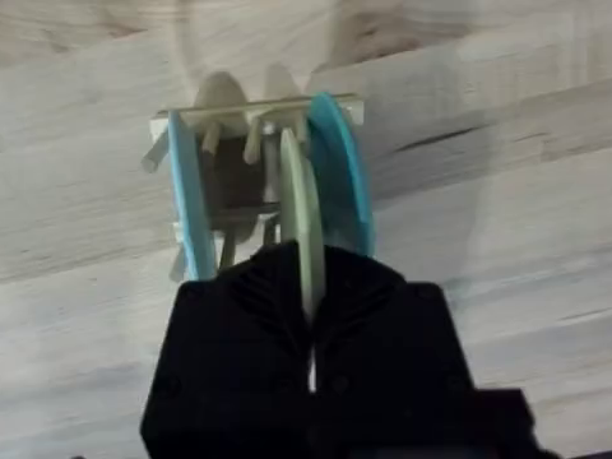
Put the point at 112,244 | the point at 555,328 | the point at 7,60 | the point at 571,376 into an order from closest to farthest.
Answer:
the point at 7,60
the point at 112,244
the point at 555,328
the point at 571,376

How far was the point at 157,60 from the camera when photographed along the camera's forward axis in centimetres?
27.1

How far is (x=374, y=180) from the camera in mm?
311

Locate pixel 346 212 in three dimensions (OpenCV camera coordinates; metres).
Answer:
(0.019, -0.008, 0.216)

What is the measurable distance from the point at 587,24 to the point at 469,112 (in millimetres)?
81

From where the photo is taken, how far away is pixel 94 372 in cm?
37.8

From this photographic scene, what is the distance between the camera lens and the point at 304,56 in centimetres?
27.4

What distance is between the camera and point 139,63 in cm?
27.2

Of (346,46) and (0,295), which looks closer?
(346,46)

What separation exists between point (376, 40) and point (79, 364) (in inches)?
12.88

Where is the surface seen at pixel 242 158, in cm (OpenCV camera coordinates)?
(-4.1, -4.6, 30.0)

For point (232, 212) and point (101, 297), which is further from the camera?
point (101, 297)

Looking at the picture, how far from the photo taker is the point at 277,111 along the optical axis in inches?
10.64

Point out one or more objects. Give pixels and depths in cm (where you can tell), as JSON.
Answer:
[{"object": "dish rack", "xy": [227, 128], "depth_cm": 27.6}, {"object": "cream plate", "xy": [297, 203]}]

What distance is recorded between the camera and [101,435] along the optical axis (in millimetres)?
411

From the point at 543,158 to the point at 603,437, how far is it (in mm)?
303

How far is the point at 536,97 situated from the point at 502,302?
0.158 m

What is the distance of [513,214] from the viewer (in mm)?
327
